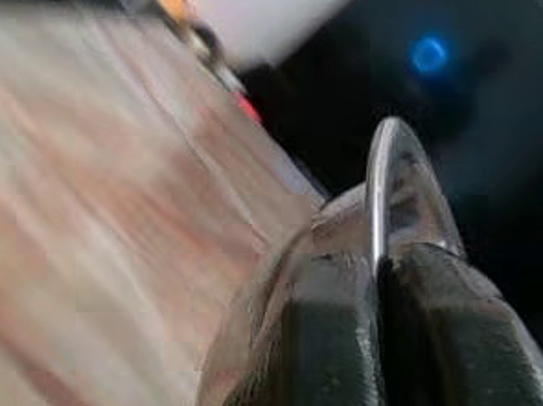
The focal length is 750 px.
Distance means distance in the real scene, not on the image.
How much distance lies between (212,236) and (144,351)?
20.2 cm

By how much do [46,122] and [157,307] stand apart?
14.1 centimetres

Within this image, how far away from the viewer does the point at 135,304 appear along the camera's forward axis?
37.1 cm

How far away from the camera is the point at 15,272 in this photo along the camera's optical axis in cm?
30.8

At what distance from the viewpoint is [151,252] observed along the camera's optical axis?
432 mm

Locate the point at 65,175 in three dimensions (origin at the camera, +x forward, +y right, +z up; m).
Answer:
(0.415, -0.113, 0.014)

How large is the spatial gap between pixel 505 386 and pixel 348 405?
1.3cm

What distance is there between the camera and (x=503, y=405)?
0.196 ft

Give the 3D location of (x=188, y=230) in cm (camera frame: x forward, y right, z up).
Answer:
(51.1, -5.6, -2.0)

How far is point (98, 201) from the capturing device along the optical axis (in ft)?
1.40

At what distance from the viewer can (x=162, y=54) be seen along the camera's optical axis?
0.85 meters

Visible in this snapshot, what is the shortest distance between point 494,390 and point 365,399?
1.1 centimetres

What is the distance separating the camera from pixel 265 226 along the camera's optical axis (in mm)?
671

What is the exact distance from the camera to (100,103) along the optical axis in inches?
21.57

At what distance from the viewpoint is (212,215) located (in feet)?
1.89

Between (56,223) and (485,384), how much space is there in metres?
0.33

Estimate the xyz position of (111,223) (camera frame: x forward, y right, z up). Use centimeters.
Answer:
(41.8, -8.8, -1.2)
